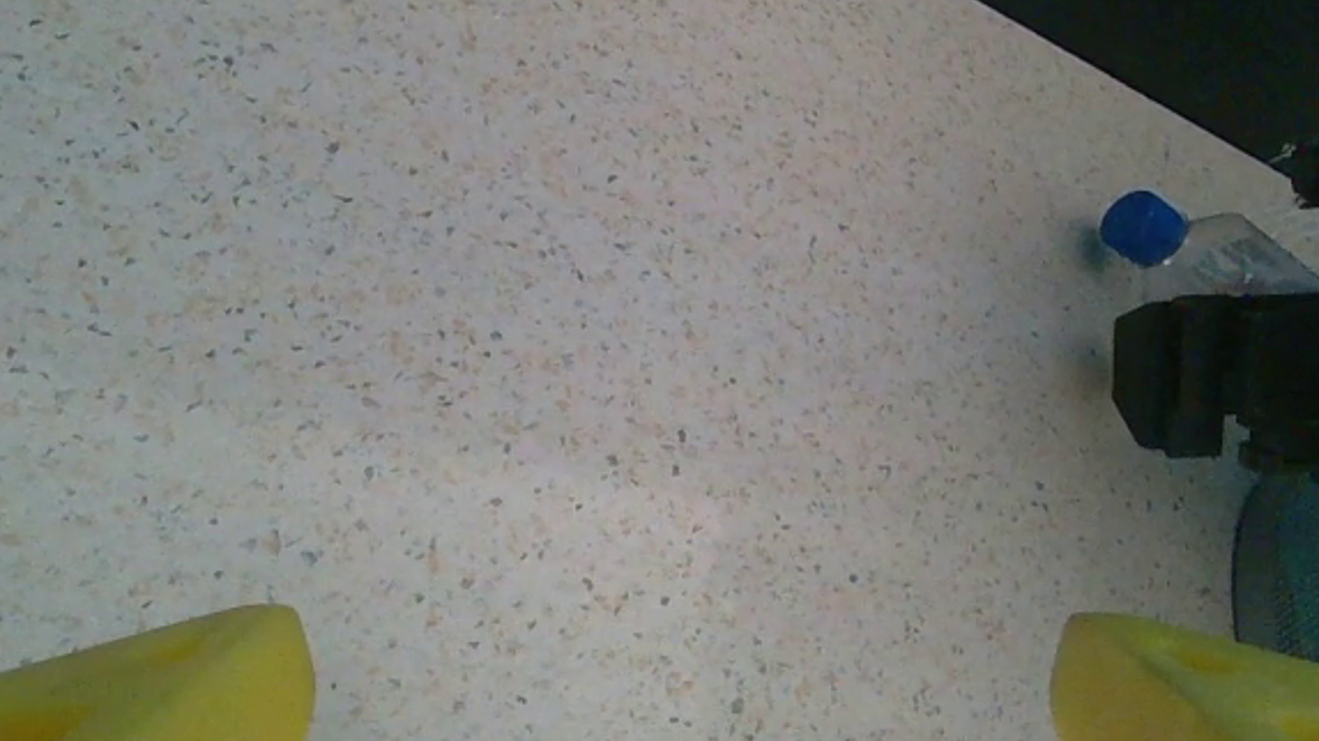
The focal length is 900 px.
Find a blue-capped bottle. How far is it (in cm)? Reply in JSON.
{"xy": [1205, 256], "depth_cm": 40.9}
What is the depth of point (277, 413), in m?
0.23
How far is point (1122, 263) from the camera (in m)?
0.45
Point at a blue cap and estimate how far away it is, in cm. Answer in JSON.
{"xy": [1142, 228], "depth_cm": 40.9}
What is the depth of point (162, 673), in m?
0.07
